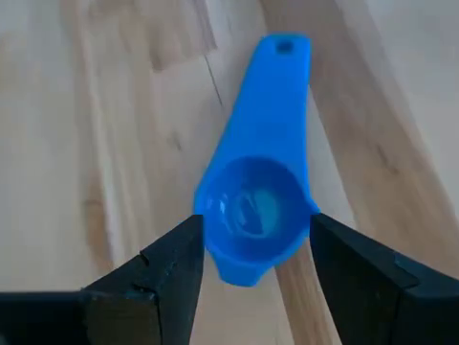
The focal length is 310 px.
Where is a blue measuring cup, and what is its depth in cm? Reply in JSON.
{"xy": [256, 206], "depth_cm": 14.5}
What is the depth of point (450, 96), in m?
0.16
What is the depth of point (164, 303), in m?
0.06
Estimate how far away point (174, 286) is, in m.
0.07
